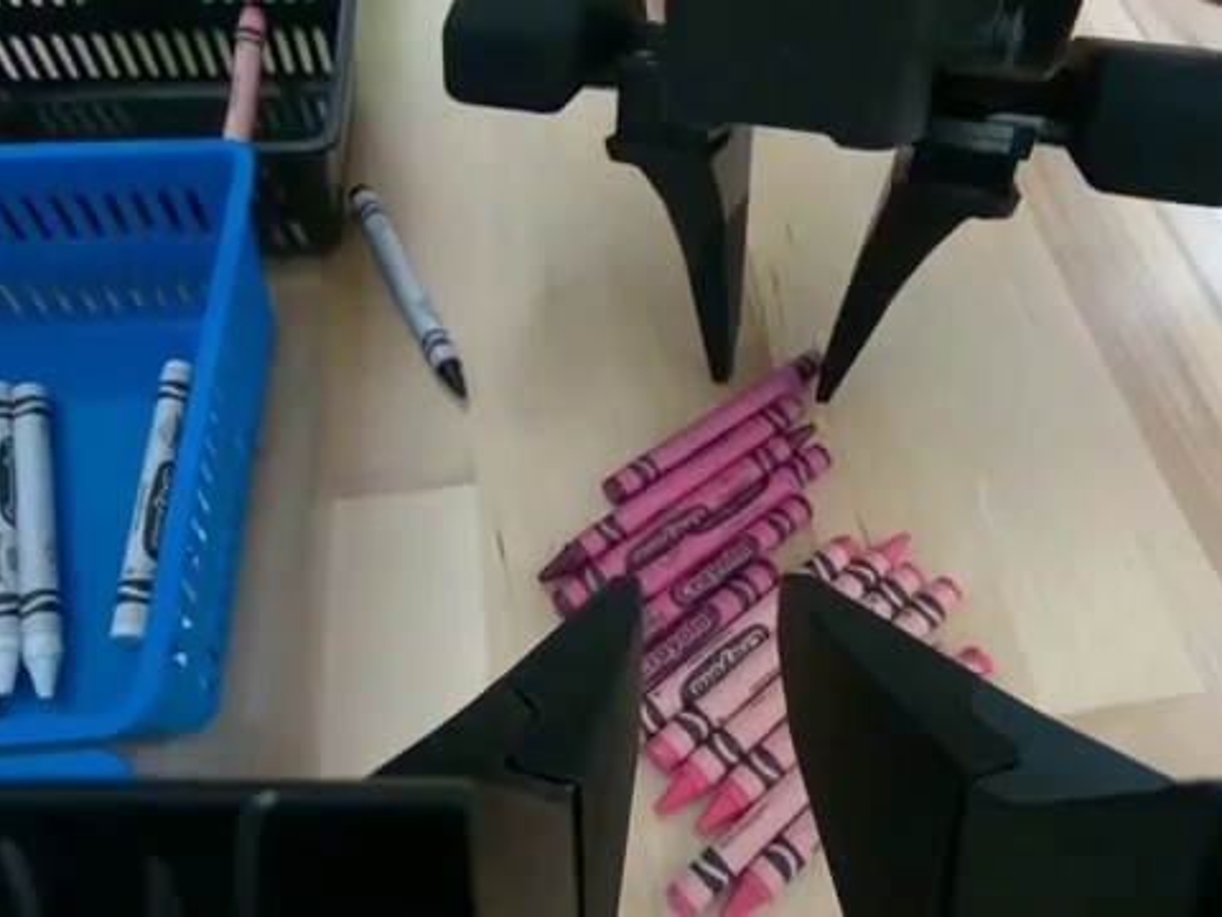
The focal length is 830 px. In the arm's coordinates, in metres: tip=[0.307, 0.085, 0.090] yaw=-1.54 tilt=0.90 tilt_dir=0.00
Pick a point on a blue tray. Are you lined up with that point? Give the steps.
Blue tray: pixel (62, 189)
Going straight down, the gripper lands at: (671, 756)
Gap right in the image ≈ -0.162 m
Gap up in the image ≈ 0.133 m
Image right, in the arm's axes = (cos(yaw), sin(yaw)) = (cos(-1.54), sin(-1.54)) = (0.031, -1.000)
Image up, in the arm's axes = (-sin(yaw), cos(yaw)) = (1.000, 0.031)
Move = gap right × image right + gap up × image up = -0.162 × (0.031, -1.000) + 0.133 × (1.000, 0.031) = (0.128, 0.166) m
New position = tip + move = (0.307, 0.085) + (0.128, 0.166) = (0.435, 0.251) m
Distance to move = √(0.128² + 0.166²) = 0.210 m
Lined up (within 0.02 m)? 0.210 ≥ 0.02, so no
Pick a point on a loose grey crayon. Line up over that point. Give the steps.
Loose grey crayon: pixel (406, 289)
Going straight down, the gripper lands at: (671, 756)
Gap right in the image ≈ -0.081 m
Gap up in the image ≈ 0.139 m
Image right, in the arm's axes = (cos(yaw), sin(yaw)) = (cos(-1.54), sin(-1.54)) = (0.031, -1.000)
Image up, in the arm's axes = (-sin(yaw), cos(yaw)) = (1.000, 0.031)
Move = gap right × image right + gap up × image up = -0.081 × (0.031, -1.000) + 0.139 × (1.000, 0.031) = (0.136, 0.085) m
New position = tip + move = (0.307, 0.085) + (0.136, 0.085) = (0.443, 0.170) m
Distance to move = √(0.136² + 0.085²) = 0.160 m
Lined up before moving (within 0.02 m)? 0.160 ≥ 0.02, so no
